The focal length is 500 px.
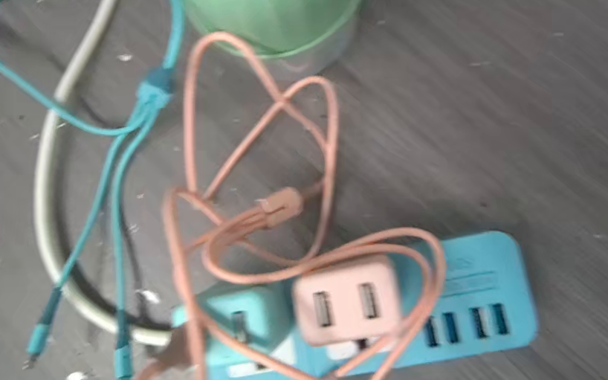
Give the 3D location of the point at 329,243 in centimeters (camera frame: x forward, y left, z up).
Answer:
(27.4, -1.3, -2.6)

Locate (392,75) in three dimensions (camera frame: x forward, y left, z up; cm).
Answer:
(27.6, -4.9, 6.0)

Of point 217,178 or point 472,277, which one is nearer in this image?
point 472,277

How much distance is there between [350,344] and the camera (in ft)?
0.773

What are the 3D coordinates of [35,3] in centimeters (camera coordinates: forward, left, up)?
(31.0, 17.4, 11.3)

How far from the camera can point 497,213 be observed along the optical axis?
264mm

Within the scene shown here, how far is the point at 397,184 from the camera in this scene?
27.1 centimetres

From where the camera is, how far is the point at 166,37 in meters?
0.296

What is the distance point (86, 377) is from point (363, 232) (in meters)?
0.174

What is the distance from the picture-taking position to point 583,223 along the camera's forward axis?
0.258 metres

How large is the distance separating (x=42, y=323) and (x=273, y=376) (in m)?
0.127

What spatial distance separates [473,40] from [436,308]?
0.136 metres

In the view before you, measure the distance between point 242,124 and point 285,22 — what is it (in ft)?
0.315

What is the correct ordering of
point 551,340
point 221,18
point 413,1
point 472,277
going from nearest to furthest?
1. point 221,18
2. point 472,277
3. point 551,340
4. point 413,1

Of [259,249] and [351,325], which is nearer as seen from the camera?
[351,325]

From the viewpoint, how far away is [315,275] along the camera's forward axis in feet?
0.652

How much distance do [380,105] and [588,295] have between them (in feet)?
0.446

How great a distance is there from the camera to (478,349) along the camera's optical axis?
0.761 ft

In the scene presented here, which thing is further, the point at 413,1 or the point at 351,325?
the point at 413,1

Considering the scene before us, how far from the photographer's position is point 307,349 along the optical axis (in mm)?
238

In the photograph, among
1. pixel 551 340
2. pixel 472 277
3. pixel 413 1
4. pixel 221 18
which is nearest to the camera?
pixel 221 18

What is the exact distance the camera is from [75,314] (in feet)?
0.959

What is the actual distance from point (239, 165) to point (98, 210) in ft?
0.290
